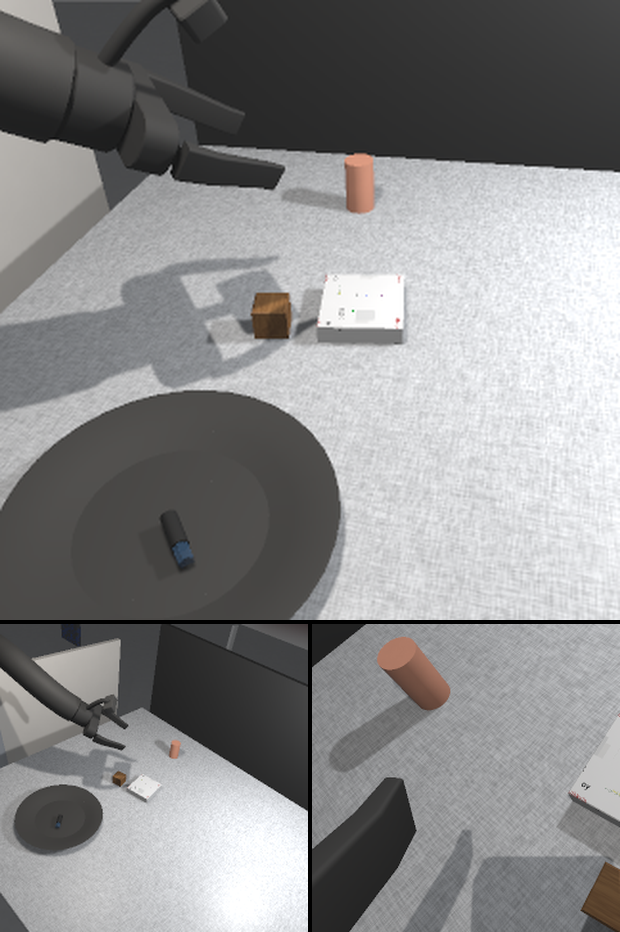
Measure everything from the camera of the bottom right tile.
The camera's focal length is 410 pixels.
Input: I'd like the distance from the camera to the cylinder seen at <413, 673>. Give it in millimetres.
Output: 388 mm.
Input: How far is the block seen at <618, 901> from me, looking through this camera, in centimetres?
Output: 25.9 cm.
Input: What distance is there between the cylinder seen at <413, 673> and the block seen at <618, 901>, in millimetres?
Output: 261 mm.
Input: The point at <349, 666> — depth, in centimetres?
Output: 51.1 cm.
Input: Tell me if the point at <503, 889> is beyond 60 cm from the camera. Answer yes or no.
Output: No.
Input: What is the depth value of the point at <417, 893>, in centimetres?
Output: 36.4 cm.
